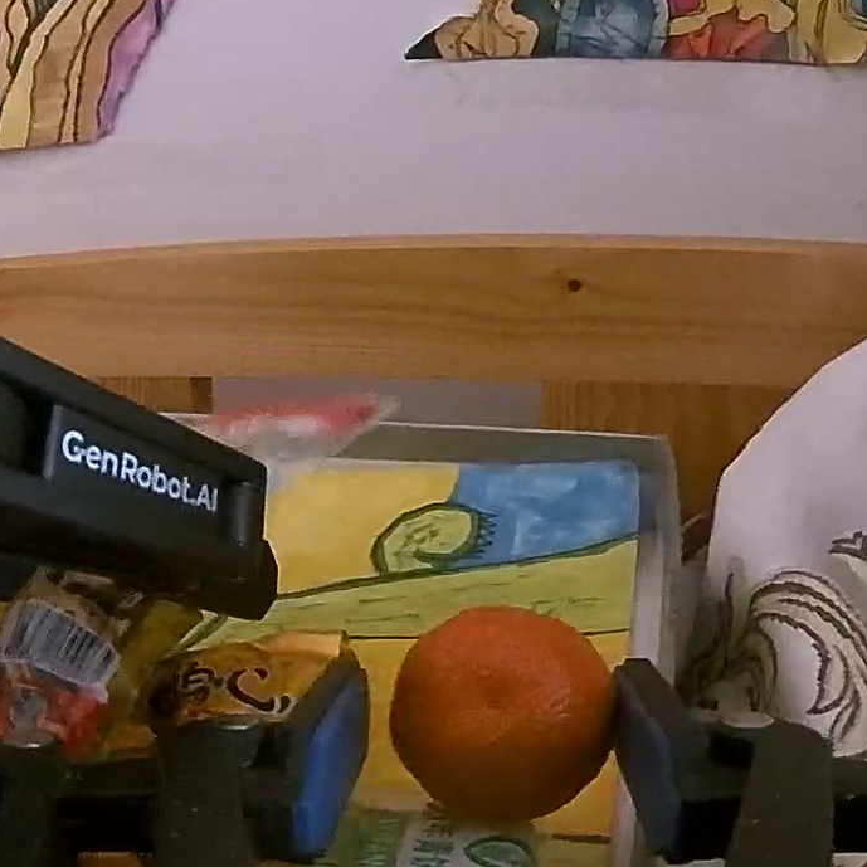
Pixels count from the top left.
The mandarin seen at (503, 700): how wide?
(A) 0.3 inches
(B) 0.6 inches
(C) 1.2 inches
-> C
